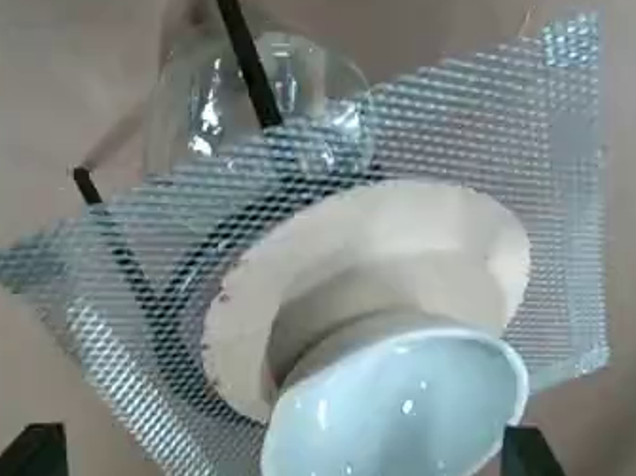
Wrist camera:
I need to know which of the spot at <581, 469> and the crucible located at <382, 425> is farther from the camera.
The spot at <581, 469>.
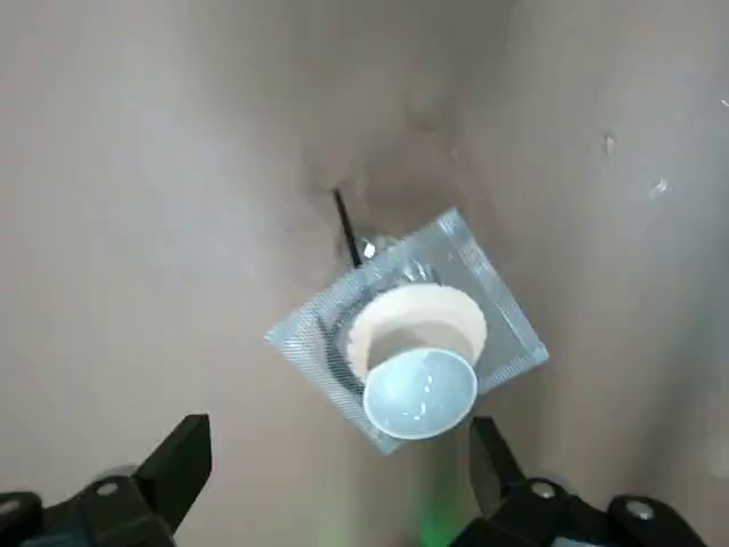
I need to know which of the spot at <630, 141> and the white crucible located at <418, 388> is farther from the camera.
The spot at <630, 141>.
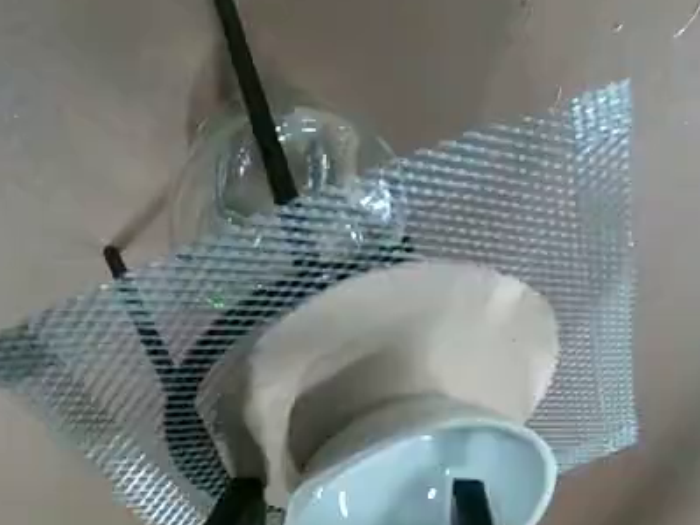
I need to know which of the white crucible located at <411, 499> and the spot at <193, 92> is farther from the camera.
The spot at <193, 92>.
